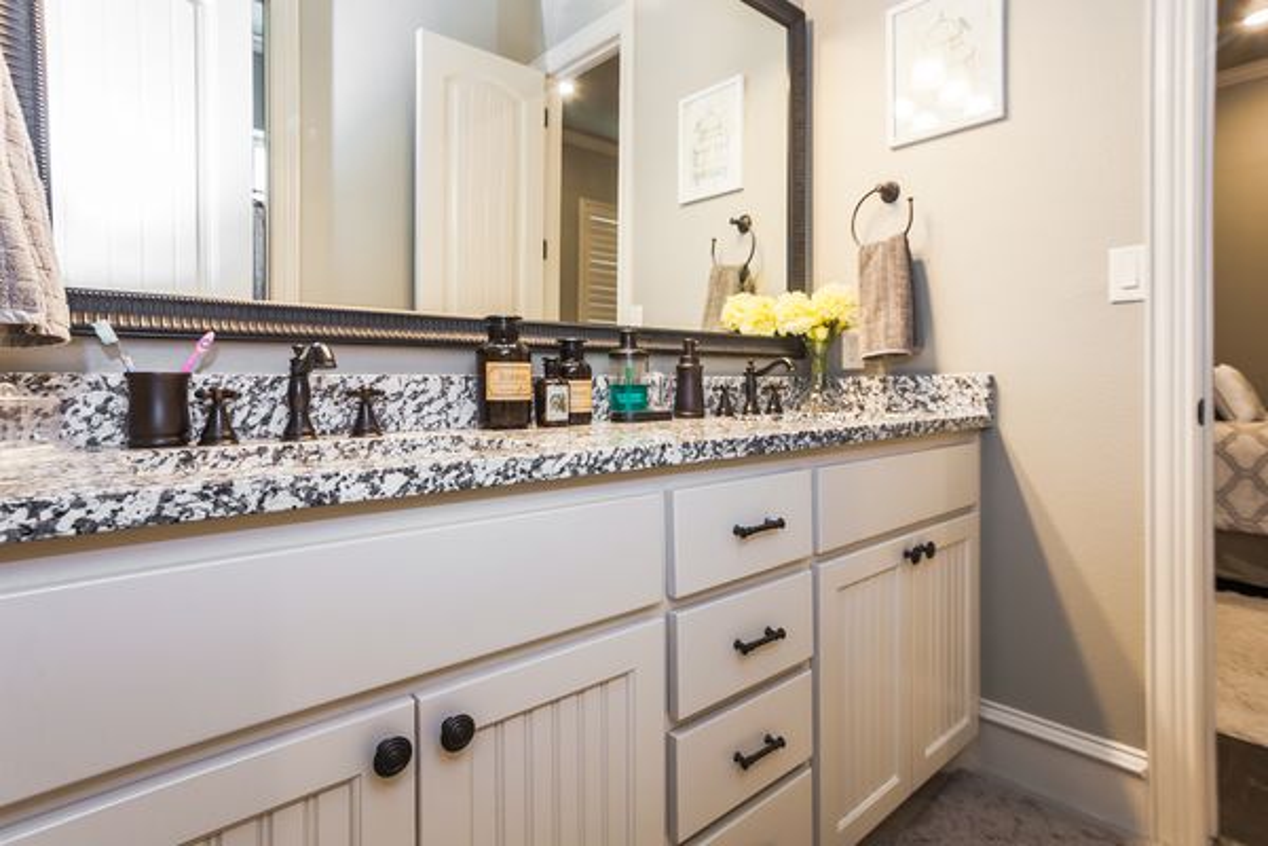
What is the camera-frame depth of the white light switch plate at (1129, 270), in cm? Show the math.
Opposite edges: (1127, 245), (1127, 303)
Actual size across the line of sight ≈ 11.6 cm
Apparent size = 303 − 245 = 58 px
Focal length ≈ 670 px
Depth = focal length × actual size ÷ apparent size = 670 × 11.6 ÷ 58 = 134.0 cm
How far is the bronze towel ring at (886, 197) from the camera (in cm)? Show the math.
Opposite edges: (853, 243), (914, 197)
Actual size across the line of sight ≈ 19.4 cm
Apparent size = √((914 − 853)² + (243 − 197)²) = 76 px
Depth = focal length × actual size ÷ apparent size = 670 × 19.4 ÷ 76 = 171.0 cm
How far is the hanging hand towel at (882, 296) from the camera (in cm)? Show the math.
Opposite edges: (883, 239), (886, 356)
Actual size across the line of sight ≈ 28.9 cm
Apparent size = √((886 − 883)² + (356 − 239)²) = 117 px
Depth = focal length × actual size ÷ apparent size = 670 × 28.9 ÷ 117 = 165.5 cm
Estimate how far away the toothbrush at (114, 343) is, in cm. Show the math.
Opposite edges: (97, 319), (128, 372)
Actual size across the line of sight ≈ 8.1 cm
Apparent size = √((128 − 97)² + (372 − 319)²) = 61 px
Depth = focal length × actual size ÷ apparent size = 670 × 8.1 ÷ 61 = 89.0 cm
